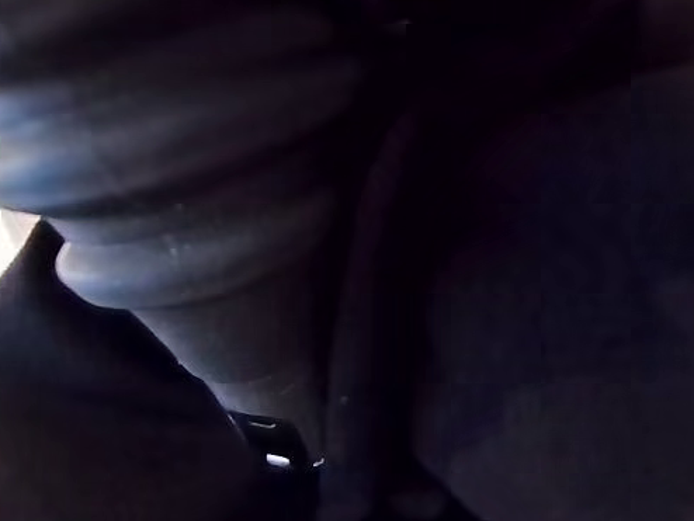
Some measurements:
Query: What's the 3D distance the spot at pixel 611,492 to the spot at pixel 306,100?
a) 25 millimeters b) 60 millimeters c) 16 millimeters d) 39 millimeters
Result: b) 60 millimeters
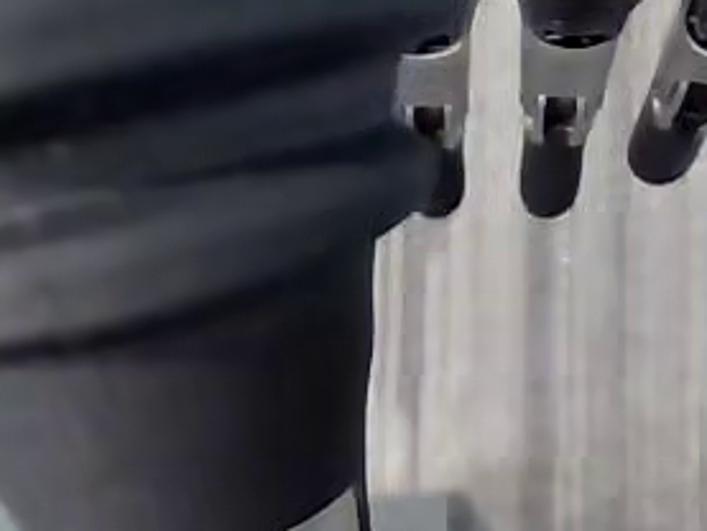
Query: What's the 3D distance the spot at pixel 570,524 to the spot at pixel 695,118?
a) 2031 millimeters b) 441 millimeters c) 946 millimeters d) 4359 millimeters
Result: b) 441 millimeters
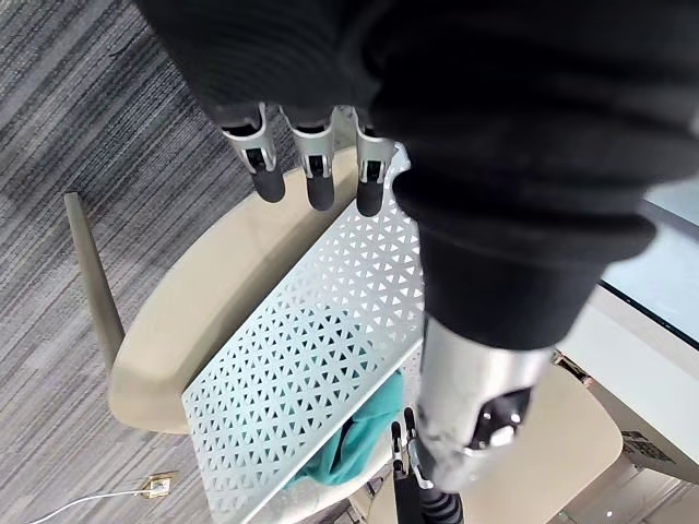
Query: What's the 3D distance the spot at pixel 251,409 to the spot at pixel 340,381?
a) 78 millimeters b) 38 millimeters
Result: a) 78 millimeters
